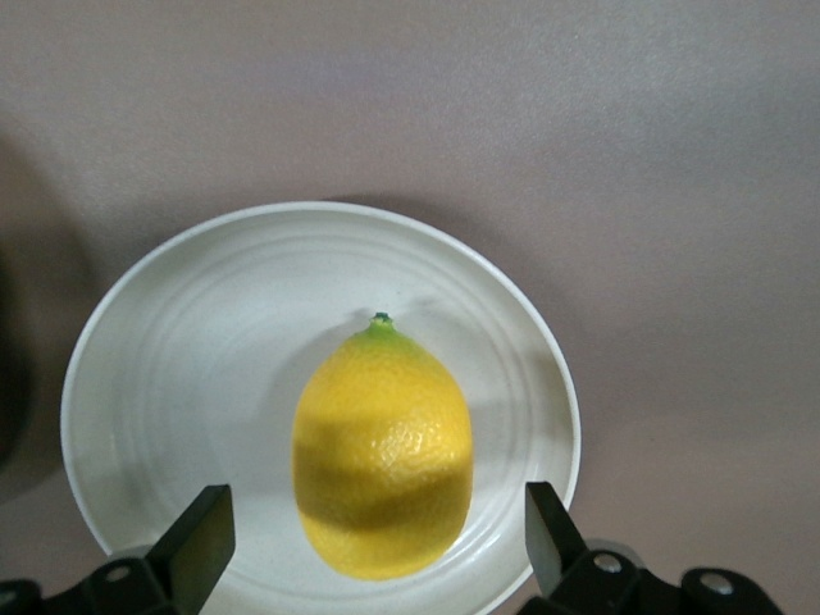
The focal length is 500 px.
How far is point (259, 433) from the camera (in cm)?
21.0
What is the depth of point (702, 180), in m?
0.19
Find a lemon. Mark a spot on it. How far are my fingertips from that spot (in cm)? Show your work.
Where the fingertips would meet: pixel (380, 490), depth ≈ 16.4 cm
Lemon: pixel (382, 449), depth ≈ 15.0 cm
Ahead = object depth - fingertip depth = 15.0 - 16.4 = -1.4 cm
Right of the fingertips ≈ 0.2 cm
Down from the fingertips ≈ -1.8 cm
Distance = √(ahead² + right² + down²) = √((-1.4)² + 0.2² + (-1.8)²) = 2.3 cm
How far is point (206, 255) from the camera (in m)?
0.18
